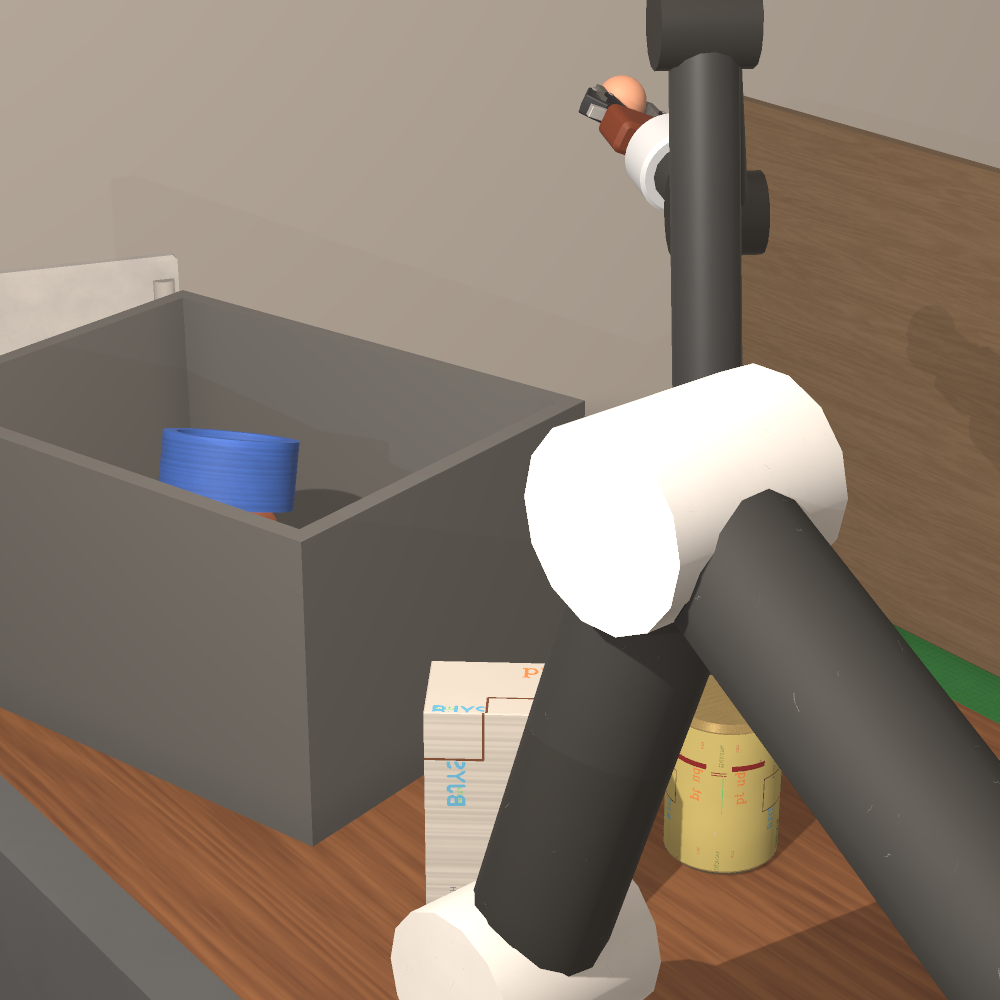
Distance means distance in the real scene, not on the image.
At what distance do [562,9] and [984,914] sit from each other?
145.11 inches

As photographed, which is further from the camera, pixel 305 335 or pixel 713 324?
pixel 305 335

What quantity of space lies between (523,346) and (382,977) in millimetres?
3309

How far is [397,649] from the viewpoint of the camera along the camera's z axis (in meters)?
1.50

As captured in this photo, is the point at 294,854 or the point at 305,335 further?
the point at 305,335

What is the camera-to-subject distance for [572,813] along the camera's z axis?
1.04 metres

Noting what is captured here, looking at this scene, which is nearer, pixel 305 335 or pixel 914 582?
pixel 305 335

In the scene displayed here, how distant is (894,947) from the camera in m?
1.38

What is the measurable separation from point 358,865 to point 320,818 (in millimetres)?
42

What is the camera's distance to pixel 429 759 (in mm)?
1306

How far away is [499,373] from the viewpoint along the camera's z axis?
181.40 inches

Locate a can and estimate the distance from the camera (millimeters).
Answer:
[722, 792], 1422 millimeters

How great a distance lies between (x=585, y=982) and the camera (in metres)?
1.12

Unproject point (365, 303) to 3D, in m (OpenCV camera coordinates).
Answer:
(-0.264, -0.386, 4.445)

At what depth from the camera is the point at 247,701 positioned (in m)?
1.47

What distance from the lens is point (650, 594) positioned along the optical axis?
3.031 ft

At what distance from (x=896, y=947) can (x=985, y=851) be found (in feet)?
1.84

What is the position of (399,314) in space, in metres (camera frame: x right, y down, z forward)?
(-0.199, -0.367, 4.479)
